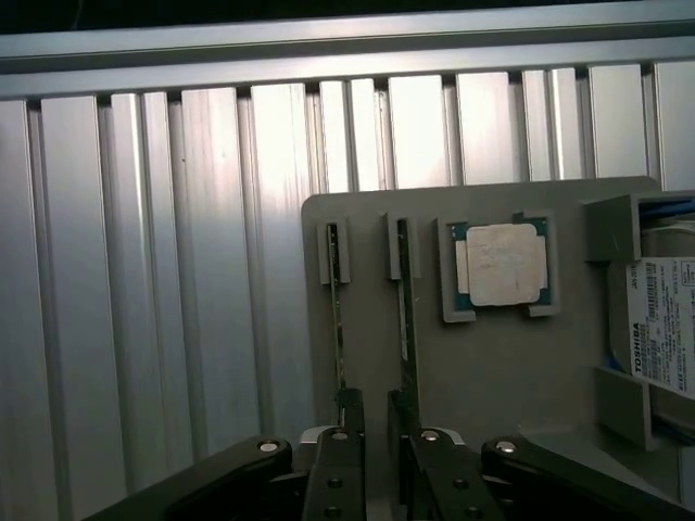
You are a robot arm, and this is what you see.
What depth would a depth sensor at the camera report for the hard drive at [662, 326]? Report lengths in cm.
19.6
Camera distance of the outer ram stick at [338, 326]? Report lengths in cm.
22.8
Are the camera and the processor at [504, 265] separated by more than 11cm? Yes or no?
Yes
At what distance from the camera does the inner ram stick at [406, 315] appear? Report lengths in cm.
22.2
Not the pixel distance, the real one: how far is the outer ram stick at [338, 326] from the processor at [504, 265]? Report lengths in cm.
9.4
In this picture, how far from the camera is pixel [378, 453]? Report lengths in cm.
23.8
